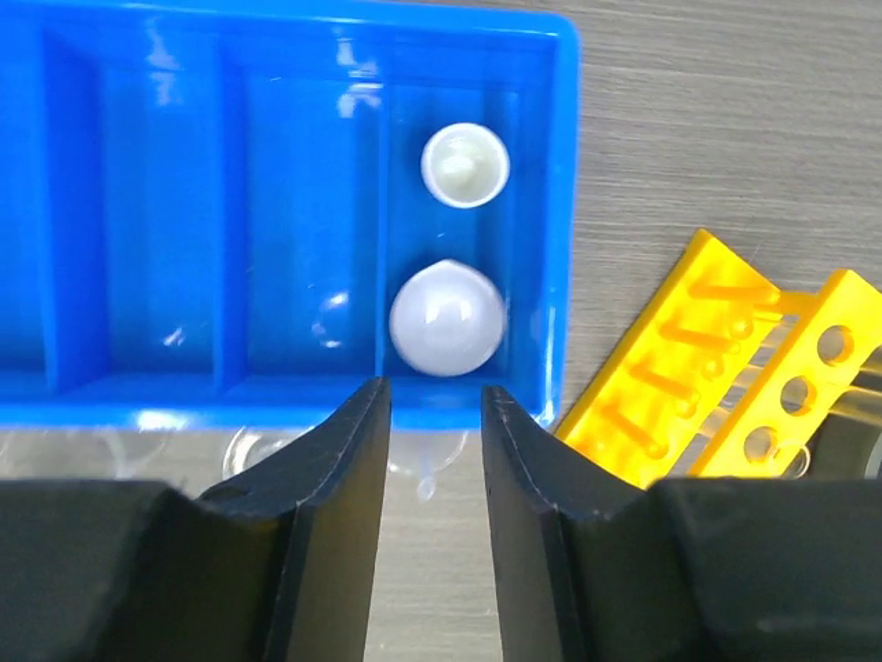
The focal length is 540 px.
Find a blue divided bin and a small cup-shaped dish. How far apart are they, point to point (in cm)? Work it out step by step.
Blue divided bin: pixel (218, 213), depth ~ 27.4 cm
Small cup-shaped dish: pixel (466, 166), depth ~ 30.0 cm
Offset in the image plane ~ 13.1 cm
Depth offset = 30.0 - 27.4 = 2.6 cm
Distance = sqrt(offset in the image plane**2 + depth offset**2) = sqrt(13.1**2 + 2.6**2) = 13.4 cm
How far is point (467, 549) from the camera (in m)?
0.366
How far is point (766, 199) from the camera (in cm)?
35.4
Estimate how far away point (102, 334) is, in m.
0.311
